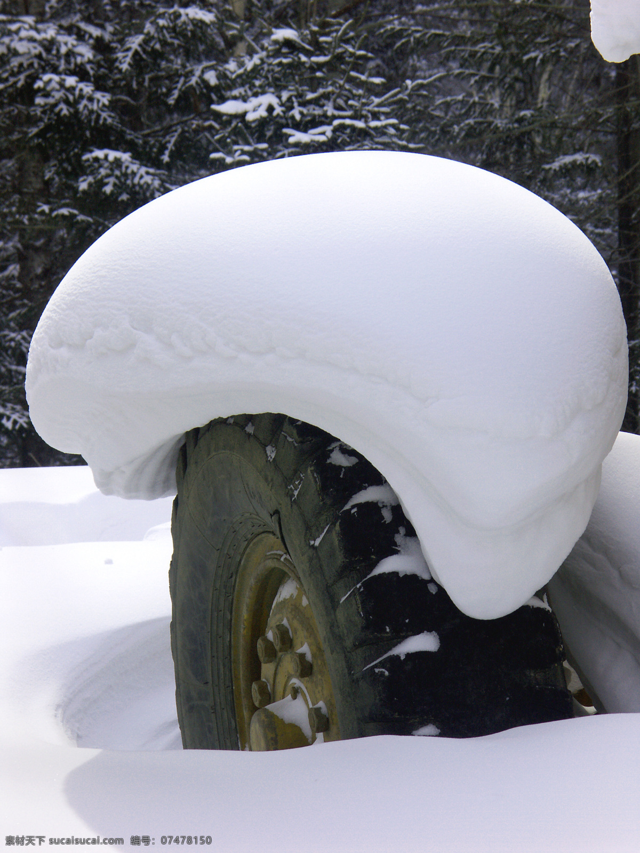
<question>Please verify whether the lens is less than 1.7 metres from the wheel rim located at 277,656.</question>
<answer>No.</answer>
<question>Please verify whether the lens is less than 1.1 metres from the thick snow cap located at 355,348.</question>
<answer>No.</answer>
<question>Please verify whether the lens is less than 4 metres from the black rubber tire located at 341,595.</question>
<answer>Yes.</answer>
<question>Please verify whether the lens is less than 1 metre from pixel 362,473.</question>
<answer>No.</answer>
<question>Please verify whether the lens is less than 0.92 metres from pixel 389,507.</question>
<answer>No.</answer>
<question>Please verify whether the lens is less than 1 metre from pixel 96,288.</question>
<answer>No.</answer>
